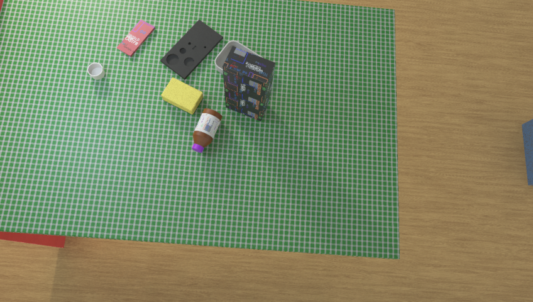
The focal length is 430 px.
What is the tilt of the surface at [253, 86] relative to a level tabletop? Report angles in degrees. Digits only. 90
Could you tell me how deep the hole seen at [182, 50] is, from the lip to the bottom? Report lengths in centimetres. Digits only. 0.8
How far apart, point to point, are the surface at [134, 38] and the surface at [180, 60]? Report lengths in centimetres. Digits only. 15.7
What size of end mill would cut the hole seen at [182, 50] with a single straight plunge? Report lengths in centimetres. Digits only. 1.9
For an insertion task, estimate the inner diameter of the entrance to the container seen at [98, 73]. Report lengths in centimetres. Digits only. 3.9
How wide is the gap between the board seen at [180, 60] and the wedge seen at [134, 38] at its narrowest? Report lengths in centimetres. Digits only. 7.9
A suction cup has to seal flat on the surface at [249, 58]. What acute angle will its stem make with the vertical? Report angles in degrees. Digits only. 0
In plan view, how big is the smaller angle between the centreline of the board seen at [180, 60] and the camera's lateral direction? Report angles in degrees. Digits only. 53
